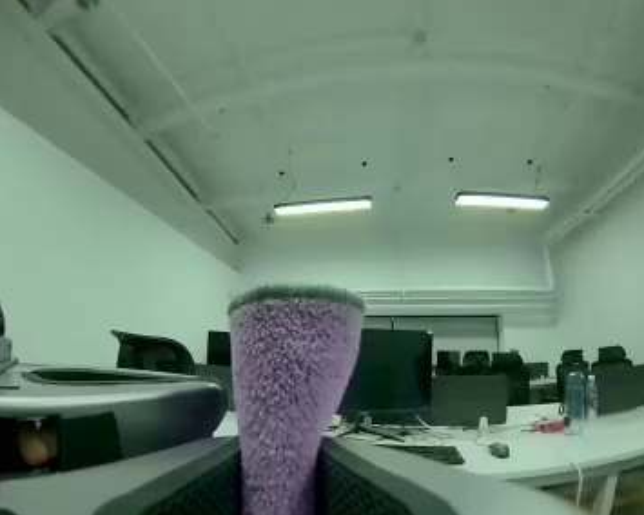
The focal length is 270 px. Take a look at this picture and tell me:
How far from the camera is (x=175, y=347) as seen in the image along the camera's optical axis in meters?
0.721

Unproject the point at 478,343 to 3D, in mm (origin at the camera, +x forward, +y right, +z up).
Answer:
(3995, 2507, -1278)

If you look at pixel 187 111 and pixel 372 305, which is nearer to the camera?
pixel 187 111

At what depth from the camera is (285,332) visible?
96 millimetres

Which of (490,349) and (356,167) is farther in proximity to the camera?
(490,349)

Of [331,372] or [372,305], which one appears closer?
[331,372]

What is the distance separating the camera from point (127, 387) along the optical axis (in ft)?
0.238

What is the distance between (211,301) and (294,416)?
402.4 cm

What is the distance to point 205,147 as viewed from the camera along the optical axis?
3.190 metres

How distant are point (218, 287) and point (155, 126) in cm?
242.3

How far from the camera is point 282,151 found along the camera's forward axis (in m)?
3.309

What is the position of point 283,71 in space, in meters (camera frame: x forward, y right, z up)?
(2.353, -0.301, 1.739)

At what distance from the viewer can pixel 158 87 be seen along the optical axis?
93.26 inches

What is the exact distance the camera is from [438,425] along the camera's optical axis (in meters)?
1.123

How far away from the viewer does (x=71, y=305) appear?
5.437 ft

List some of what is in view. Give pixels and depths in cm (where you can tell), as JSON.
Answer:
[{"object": "cloth", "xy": [287, 436], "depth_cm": 8.1}, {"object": "keyboard", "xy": [429, 452]}]

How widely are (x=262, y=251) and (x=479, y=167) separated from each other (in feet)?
11.813

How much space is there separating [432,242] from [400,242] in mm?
519
